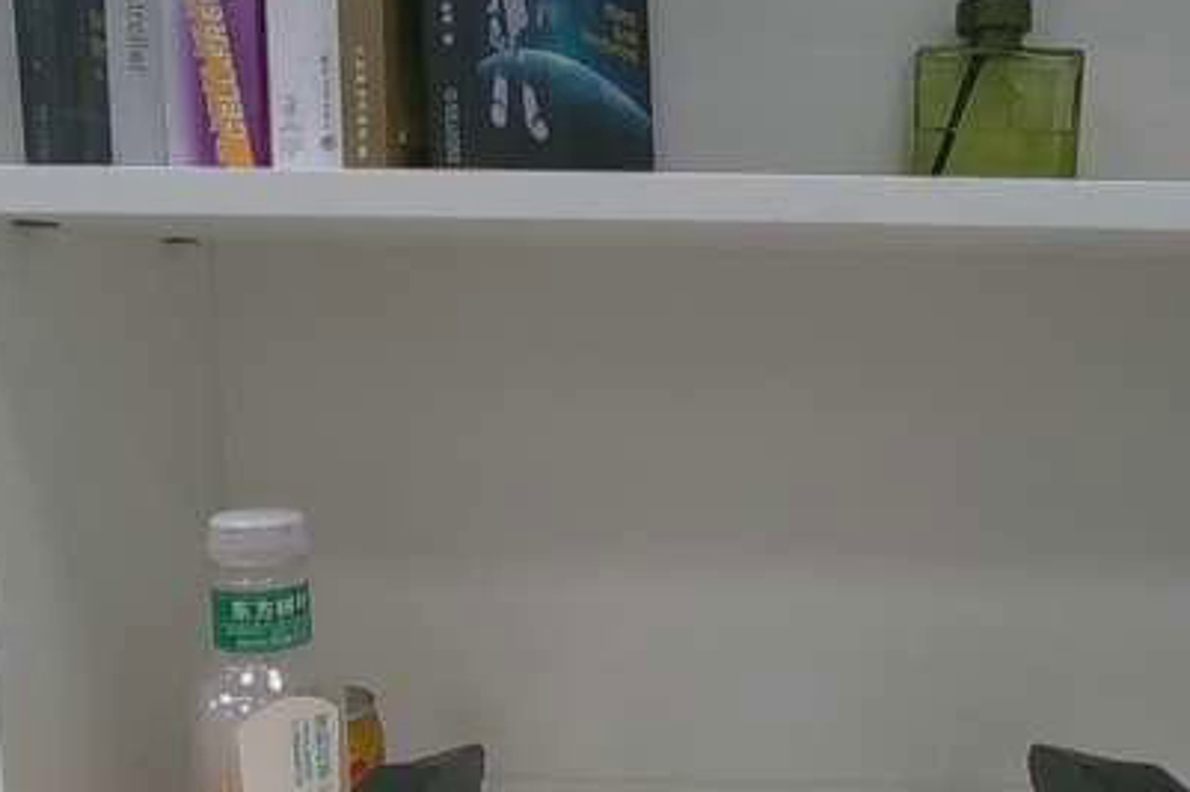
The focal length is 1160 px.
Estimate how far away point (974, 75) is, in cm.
60.1
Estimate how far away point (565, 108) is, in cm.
54.0
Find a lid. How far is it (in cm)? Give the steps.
Pixel: (250, 535)
Edges: (209, 536), (307, 536)
Size in the image = 307 − 209 = 98 px
Physical size ≈ 3.8 cm
Distance = focal length × physical size ÷ size in the image = 1160 × 3.8 ÷ 98 = 45.0 cm
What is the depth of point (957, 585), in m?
0.688
